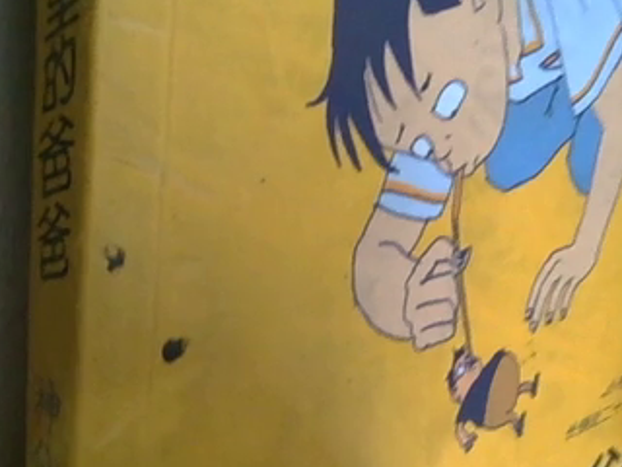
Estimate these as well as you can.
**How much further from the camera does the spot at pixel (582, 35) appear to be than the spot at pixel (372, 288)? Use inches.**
About 0.9 inches.

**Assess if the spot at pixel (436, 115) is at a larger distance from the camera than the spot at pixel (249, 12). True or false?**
True.

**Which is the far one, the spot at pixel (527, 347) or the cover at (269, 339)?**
The spot at pixel (527, 347).

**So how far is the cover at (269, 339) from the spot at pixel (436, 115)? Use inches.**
About 1.4 inches.

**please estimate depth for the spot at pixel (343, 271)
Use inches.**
About 3.5 inches.

